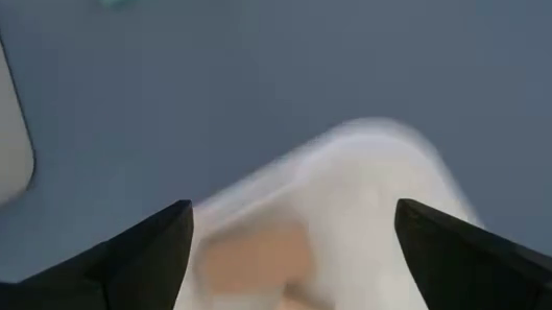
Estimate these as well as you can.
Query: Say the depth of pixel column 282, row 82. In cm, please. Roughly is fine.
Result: 21 cm
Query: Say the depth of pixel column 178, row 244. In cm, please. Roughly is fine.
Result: 9 cm
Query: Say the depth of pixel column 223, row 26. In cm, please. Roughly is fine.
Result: 22 cm
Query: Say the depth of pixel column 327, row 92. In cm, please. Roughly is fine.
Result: 21 cm
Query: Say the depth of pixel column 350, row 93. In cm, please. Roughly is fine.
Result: 21 cm
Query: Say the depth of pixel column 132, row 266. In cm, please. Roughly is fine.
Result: 7 cm
